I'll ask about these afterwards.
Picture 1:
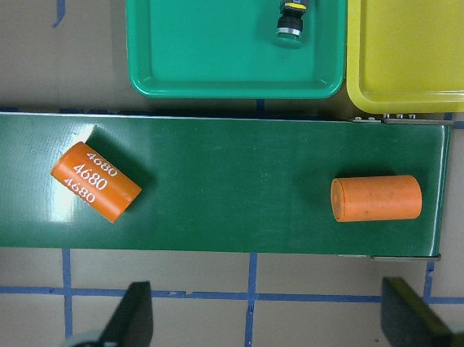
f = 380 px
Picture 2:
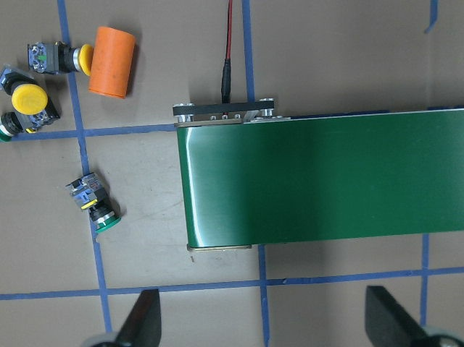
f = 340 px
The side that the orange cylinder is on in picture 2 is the left.
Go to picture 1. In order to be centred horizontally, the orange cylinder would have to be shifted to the right.
